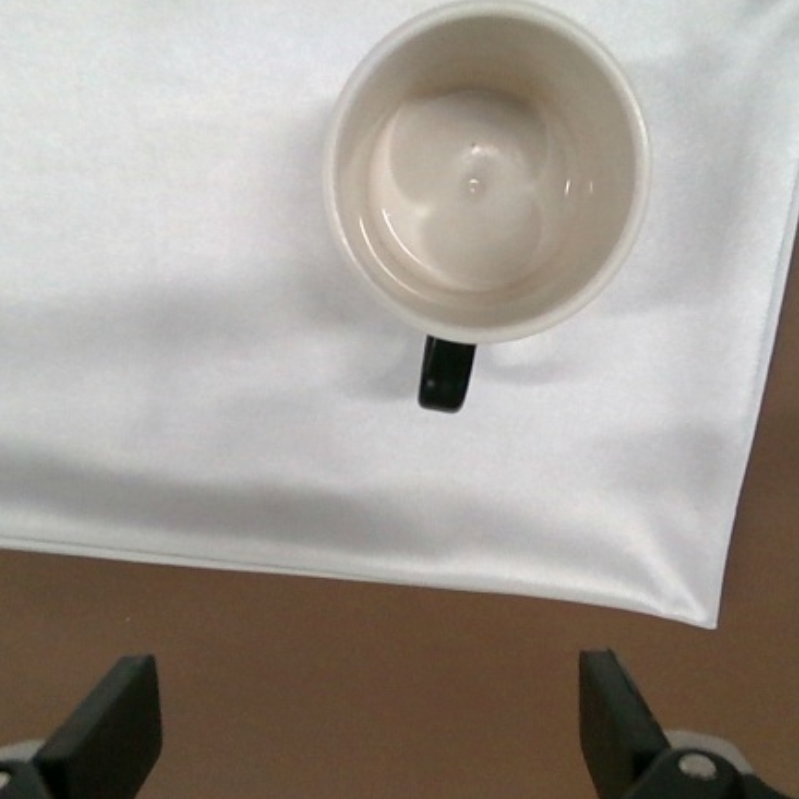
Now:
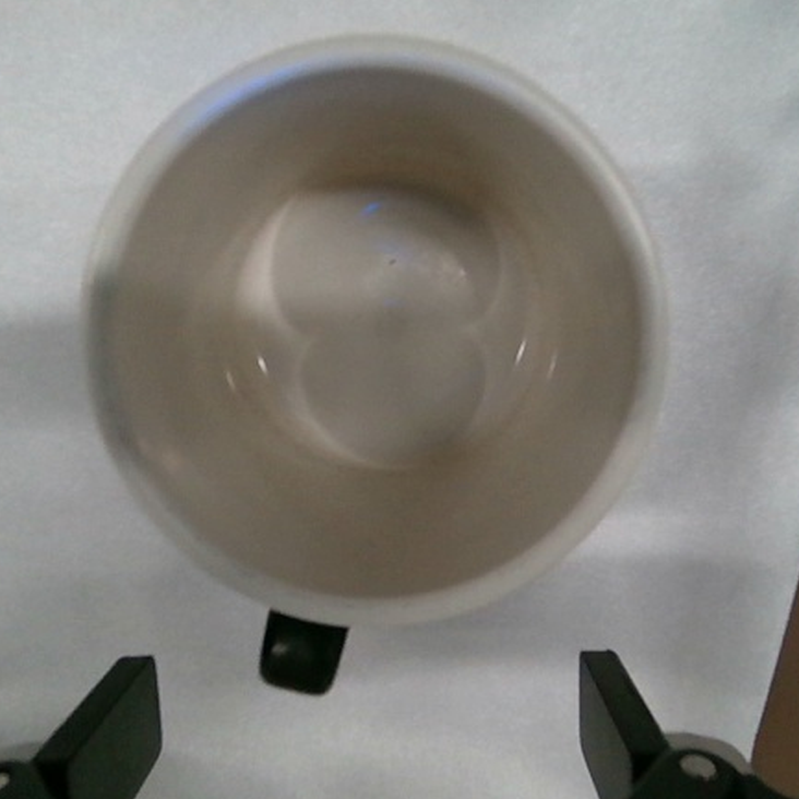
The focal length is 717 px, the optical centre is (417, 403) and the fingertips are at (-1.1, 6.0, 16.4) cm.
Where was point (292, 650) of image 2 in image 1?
[437, 382]
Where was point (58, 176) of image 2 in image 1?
[239, 105]
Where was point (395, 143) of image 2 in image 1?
[476, 60]
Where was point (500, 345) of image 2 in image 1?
[550, 198]
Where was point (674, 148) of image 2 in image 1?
[666, 44]
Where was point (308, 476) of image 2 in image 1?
[429, 294]
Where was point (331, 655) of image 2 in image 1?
[460, 384]
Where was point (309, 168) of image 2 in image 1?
[414, 86]
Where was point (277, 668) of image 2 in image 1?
[429, 395]
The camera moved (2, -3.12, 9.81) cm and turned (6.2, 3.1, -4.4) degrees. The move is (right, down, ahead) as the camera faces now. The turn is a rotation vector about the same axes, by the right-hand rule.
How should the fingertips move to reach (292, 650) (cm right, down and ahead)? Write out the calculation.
Same point in image 1: (437, 382)
Lens distortion: small
Without the rotation = (437, 382) rotated by (-6.2, -3.1, 4.4) degrees = (397, 460)
Parallax in y = 460 - 650 = -190 px
Pixels from centre = 460 - 403 = 57 px
Depth = (focal length * move down - pixels from centre * move ahead) / parallax = (717 * (-3.12) - 57 * 9.81) / (-190) = (-2237.04 - 559.17) / (-190) = -2796.21 / (-190) = 14.7 cm
Right of the camera = (x - centre x) * depth / focal length = (292 - 417) * 14.7 / 717 = -2.6 cm
Down from the camera = (y - centre y) * depth / focal length = (650 - 403) * 14.7 / 717 = 5.1 cm
Offset = (right, down, depth) - fingertips = (-2.6, 5.1, 14.7) - (-1.1, 6.0, 16.4) = (-1.5, -0.9, -1.7) cm
If I closed now, would that point be between the fingertips? maybe
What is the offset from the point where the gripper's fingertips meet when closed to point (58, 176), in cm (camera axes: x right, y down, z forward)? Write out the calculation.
Same point in image 1: (239, 105)
Lens distortion: small
Without the rotation = (239, 105) rotated by (-6.2, -3.1, 4.4) degrees = (225, 175)
Parallax in x = 225 - 58 = 167 px
Pixels from centre = 225 - 417 = -192 px
Depth = (focal length * move right - pixels from centre * move ahead) / parallax = (717 * 2 - (-192) * 9.81) / 167 = (1434 - (-1883.52)) / 167 = 3317.52 / 167 = 19.9 cm
Right of the camera ~ -10.1 cm
Down from the camera ~ -6.4 cm
Offset = (right, down, depth) - fingertips = (-10.1, -6.4, 19.9) - (-1.1, 6.0, 16.4) = (-9.0, -12.4, 3.5) cm
If I closed now, would that point be between the fingertips? no
